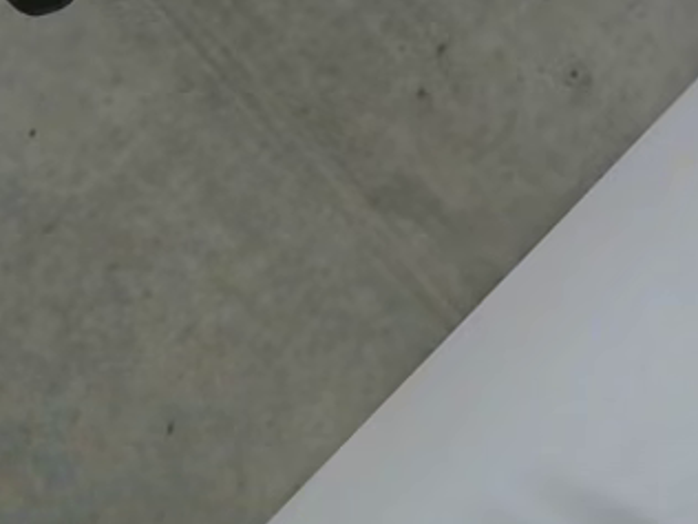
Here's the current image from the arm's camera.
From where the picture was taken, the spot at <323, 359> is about 65.8 cm away.
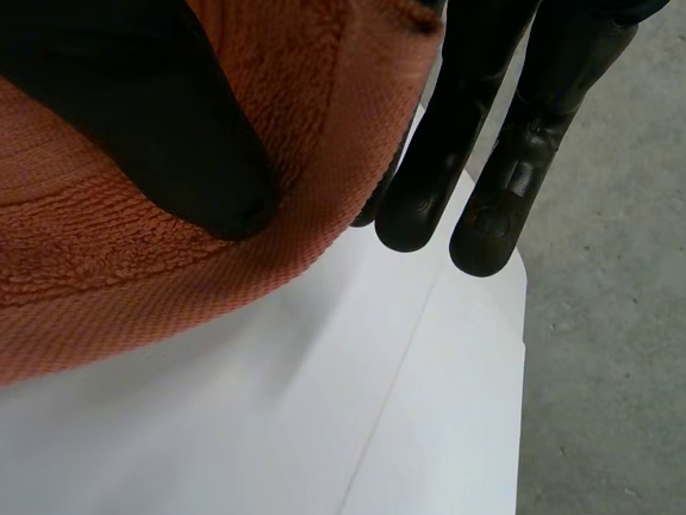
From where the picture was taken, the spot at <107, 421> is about 14.1 cm away.
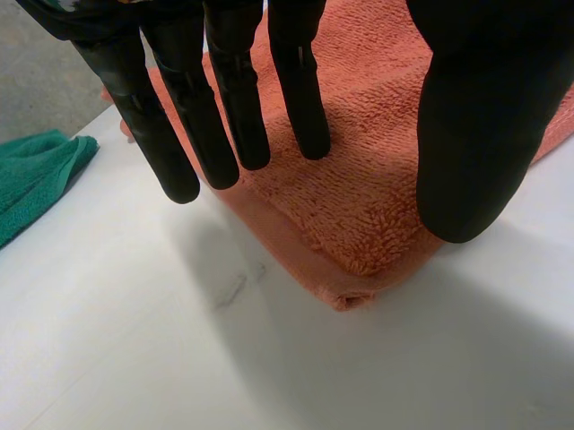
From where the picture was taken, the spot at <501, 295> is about 9.7 cm away.
